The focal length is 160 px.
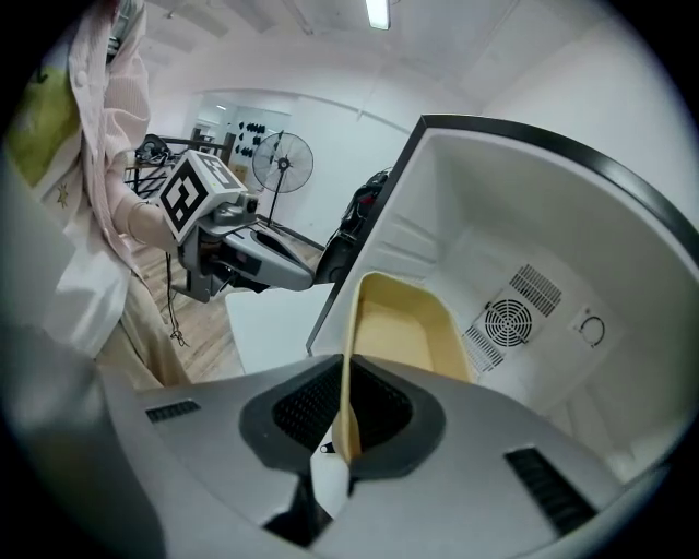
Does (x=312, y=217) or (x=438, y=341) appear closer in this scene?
(x=438, y=341)

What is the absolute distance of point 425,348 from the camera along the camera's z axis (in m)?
0.156

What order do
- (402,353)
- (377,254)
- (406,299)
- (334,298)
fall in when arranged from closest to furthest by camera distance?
(402,353) → (406,299) → (377,254) → (334,298)

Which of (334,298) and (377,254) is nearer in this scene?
(377,254)

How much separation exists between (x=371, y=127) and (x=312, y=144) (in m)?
0.849

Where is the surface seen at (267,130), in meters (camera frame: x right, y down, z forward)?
(-1.875, -3.273, 2.759)

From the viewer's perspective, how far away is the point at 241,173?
3359 millimetres

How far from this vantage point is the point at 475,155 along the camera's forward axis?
121mm

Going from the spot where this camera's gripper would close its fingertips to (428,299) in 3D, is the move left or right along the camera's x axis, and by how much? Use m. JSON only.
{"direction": "right", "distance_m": 0.092}

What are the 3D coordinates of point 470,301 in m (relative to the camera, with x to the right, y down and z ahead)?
(0.229, 0.051, 0.271)

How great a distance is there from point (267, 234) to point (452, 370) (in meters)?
0.265

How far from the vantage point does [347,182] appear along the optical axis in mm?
2094

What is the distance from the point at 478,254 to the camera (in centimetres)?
26.0

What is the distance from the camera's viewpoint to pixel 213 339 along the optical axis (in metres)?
0.850

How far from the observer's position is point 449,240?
28.3cm

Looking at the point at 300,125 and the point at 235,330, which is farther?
the point at 300,125

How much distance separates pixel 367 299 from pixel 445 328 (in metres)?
0.088

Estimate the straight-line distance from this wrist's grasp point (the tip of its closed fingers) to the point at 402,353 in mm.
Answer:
77

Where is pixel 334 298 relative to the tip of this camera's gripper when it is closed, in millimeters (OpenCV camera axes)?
(-18, -14, 164)

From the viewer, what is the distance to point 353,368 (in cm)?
10.1

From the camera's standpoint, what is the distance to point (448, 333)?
15.0 cm

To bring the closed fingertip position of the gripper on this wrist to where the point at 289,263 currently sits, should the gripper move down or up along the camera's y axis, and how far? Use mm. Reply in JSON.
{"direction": "up", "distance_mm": 66}

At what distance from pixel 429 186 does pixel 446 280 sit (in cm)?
20.1

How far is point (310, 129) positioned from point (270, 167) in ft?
2.699

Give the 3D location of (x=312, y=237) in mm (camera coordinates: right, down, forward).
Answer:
(-579, -588, 2498)

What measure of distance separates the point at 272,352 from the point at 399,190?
0.381 meters

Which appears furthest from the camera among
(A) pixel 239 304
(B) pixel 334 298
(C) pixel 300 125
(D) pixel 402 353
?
(C) pixel 300 125
